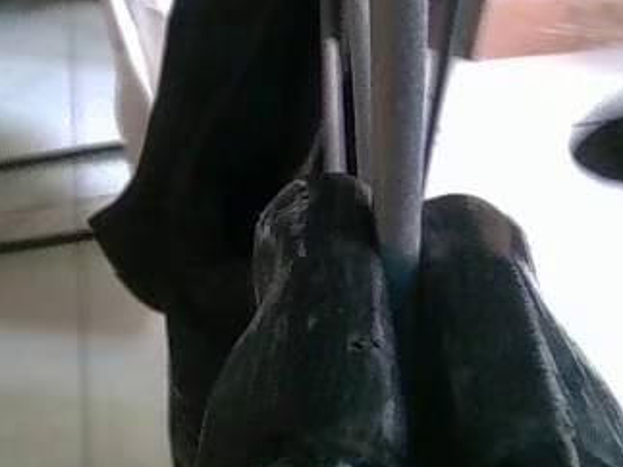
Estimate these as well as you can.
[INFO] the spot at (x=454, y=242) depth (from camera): 7.6 centimeters
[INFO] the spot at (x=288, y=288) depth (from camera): 7.2 centimeters
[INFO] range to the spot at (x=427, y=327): 7.1 centimeters
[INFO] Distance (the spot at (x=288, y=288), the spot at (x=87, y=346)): 90.1 centimeters
